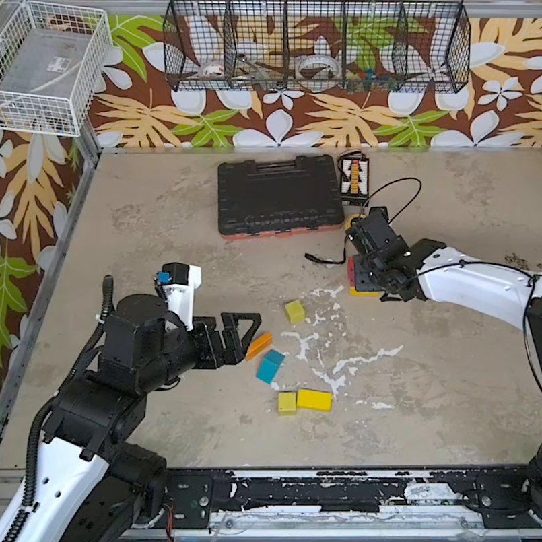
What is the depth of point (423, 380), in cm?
87.8
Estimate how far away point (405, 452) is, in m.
0.804
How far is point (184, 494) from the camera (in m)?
0.755
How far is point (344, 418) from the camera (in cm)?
83.9
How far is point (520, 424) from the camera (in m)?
0.830
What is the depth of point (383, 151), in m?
1.239
